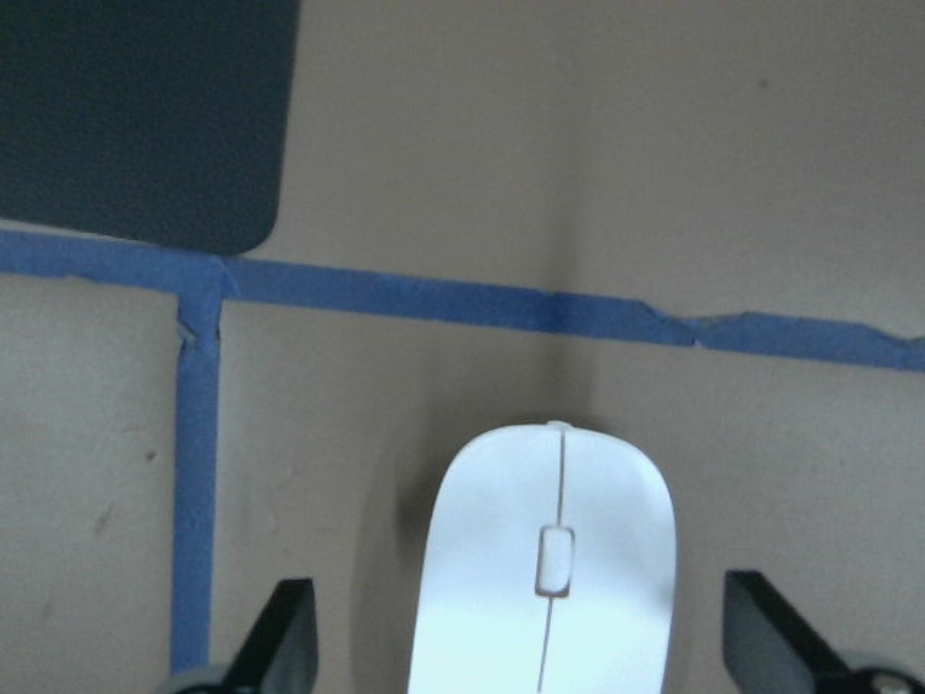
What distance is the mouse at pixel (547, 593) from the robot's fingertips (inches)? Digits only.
0.6
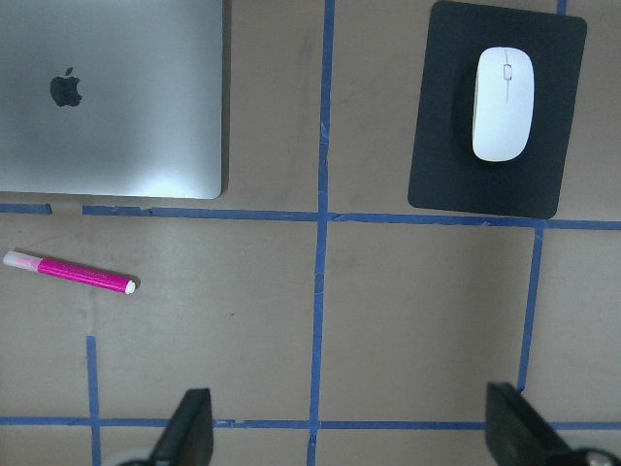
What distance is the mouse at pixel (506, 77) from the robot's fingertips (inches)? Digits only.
15.6
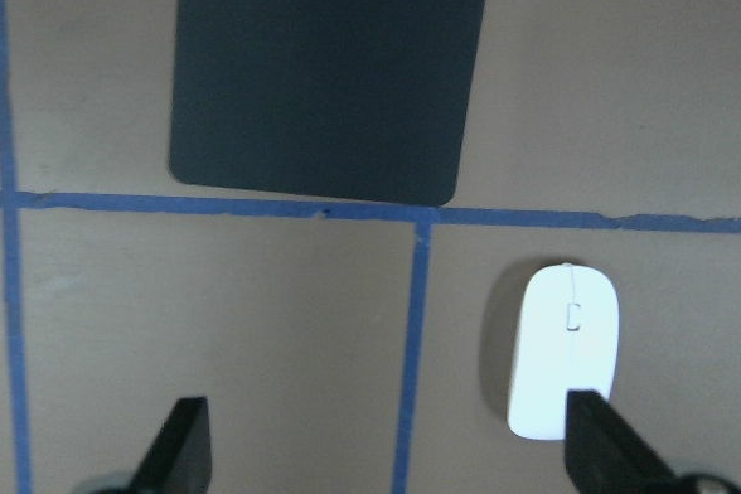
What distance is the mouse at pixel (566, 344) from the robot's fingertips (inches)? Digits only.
8.5
